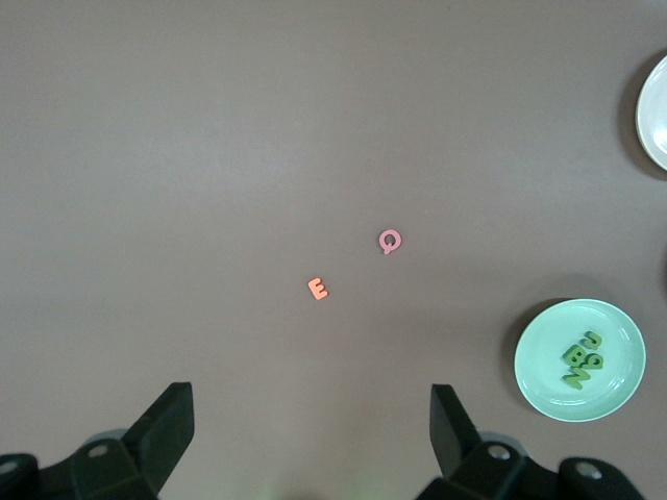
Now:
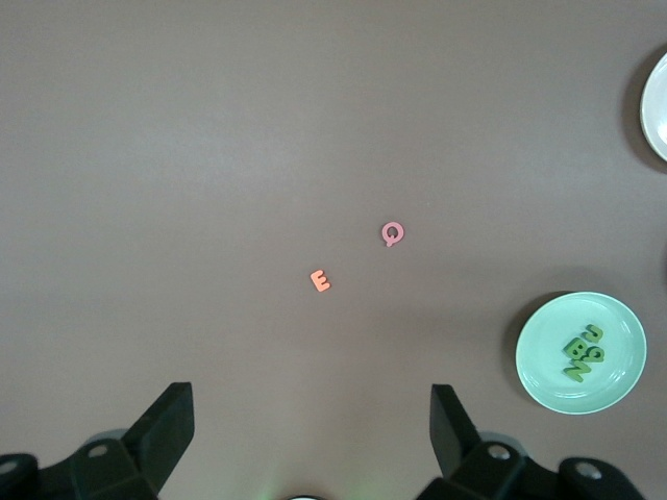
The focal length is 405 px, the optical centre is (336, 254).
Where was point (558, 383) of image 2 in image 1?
[557, 391]
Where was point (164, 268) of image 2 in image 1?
[161, 276]
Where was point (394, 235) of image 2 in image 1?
[391, 243]
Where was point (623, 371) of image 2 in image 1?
[622, 378]
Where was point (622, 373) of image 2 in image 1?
[621, 380]
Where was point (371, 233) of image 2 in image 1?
[369, 241]
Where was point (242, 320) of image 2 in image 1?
[239, 328]
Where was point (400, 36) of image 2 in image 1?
[396, 45]
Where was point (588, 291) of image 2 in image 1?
[586, 297]
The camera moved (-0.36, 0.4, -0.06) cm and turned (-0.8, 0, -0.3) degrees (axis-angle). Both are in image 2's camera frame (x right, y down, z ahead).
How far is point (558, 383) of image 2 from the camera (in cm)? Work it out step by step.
Same point in image 1: (557, 391)
Lens distortion: small
With the camera's turn undone = (557, 391) rotated by (0.8, 0, 0.3) degrees = (555, 386)
Shift in x = 555 − 558 = -3 px, too small to triangulate
Depth by eye ≈ 65.1 cm
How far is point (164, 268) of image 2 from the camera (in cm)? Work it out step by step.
Same point in image 1: (161, 276)
Lens distortion: small
With the camera's turn undone = (161, 276) rotated by (0.8, 0, 0.3) degrees = (161, 269)
Shift in x = 161 − 164 = -3 px, too small to triangulate
Depth by eye ≈ 65.6 cm
